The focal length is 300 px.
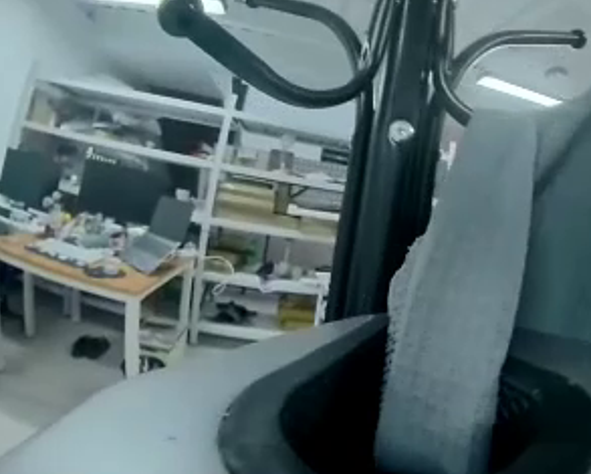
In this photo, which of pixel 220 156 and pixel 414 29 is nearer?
pixel 414 29

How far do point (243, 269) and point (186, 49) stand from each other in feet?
7.539

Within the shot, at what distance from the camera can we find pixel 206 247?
2529 millimetres

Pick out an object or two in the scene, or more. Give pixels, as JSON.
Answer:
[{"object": "garment", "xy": [448, 299]}]

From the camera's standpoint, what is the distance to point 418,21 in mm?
131

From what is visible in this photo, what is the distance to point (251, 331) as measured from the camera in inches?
100.67

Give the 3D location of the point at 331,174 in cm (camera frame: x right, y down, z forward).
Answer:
(30.7, -54.2, 264.8)

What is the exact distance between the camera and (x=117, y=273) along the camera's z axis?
1.597 meters

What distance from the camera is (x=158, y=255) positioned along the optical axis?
5.691 ft

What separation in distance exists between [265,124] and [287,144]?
26.0 centimetres

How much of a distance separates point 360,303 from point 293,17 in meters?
2.858

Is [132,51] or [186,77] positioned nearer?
[132,51]

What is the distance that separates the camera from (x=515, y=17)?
4.648 feet

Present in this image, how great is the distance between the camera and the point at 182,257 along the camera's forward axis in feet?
7.243

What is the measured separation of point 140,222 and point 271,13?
1991 mm

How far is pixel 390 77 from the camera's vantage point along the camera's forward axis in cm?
14.0

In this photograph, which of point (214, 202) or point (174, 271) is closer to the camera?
point (174, 271)

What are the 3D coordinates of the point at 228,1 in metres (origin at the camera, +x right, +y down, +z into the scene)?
(-0.719, -1.993, 2.229)
